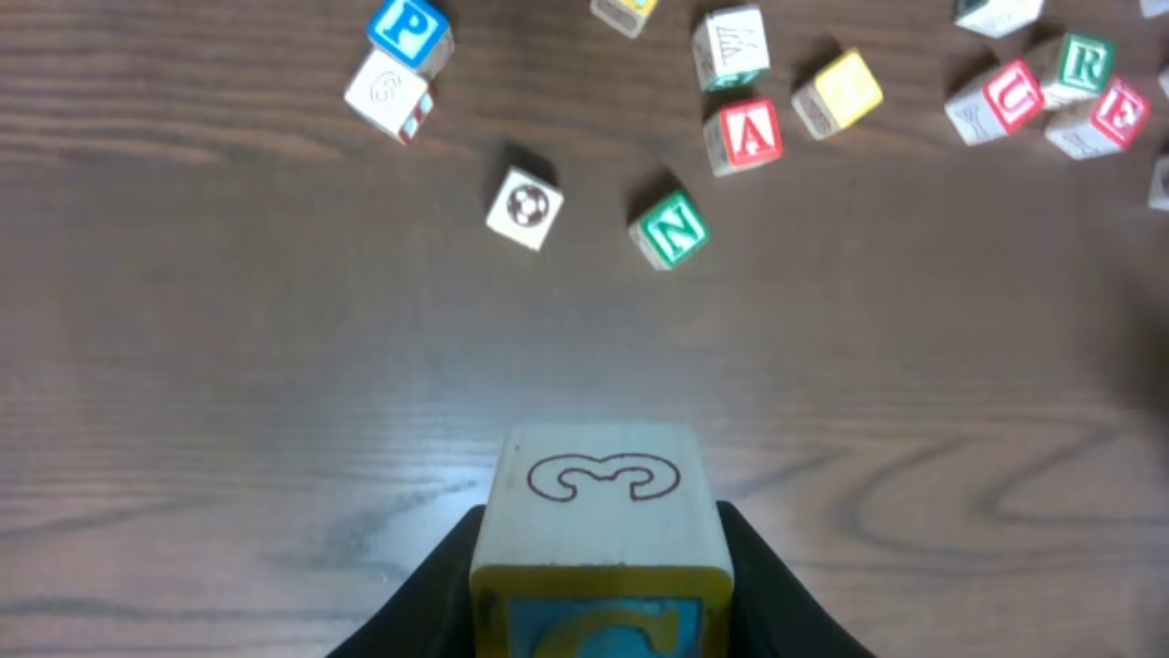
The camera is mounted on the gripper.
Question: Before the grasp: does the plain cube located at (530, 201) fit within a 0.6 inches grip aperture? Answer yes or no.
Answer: no

